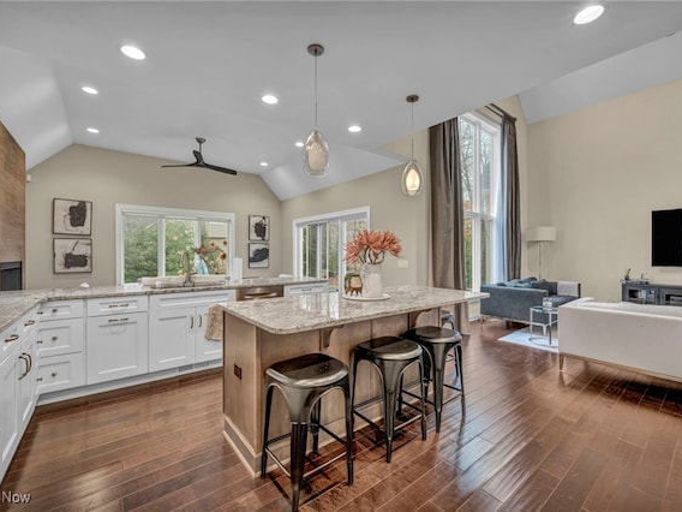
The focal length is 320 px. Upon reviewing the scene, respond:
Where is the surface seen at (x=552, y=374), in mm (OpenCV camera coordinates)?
(2260, 1258, 3366)

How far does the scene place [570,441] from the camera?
2174mm

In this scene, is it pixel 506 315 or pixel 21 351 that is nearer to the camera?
pixel 21 351

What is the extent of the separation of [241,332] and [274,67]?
1.89m

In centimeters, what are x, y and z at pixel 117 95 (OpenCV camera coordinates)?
(-244, -175, 357)

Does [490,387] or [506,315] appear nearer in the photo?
[490,387]

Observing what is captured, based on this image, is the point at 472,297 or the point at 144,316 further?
the point at 144,316

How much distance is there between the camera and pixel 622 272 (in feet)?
20.2

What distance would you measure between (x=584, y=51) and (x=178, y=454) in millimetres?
3765

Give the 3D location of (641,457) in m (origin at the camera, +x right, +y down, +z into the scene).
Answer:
(1.91, 1.27, 1.99)

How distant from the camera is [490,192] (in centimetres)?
682

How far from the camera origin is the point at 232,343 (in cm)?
222

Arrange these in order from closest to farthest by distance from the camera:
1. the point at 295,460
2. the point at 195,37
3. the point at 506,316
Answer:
the point at 295,460, the point at 195,37, the point at 506,316

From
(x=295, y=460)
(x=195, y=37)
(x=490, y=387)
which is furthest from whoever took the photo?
(x=490, y=387)

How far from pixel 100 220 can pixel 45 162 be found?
1.02m

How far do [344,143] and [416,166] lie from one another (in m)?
1.27

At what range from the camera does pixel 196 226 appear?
20.5 ft

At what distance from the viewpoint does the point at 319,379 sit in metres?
1.64

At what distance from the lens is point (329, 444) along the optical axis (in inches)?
86.5

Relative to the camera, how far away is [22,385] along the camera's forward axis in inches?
85.4

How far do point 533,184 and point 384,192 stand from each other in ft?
15.5

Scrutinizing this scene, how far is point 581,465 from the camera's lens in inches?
76.1

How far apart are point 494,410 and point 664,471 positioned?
1.01 metres
